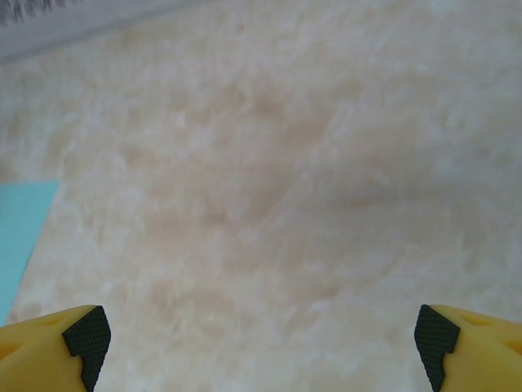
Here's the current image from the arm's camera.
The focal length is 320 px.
Operator: Left or right: where is the paper at x=24, y=202 relative to the jaws?
Robot: left
Operator: Compute the distance along the gripper's forward axis from the finger tips to the paper at x=24, y=202.
Robot: 11.0 in
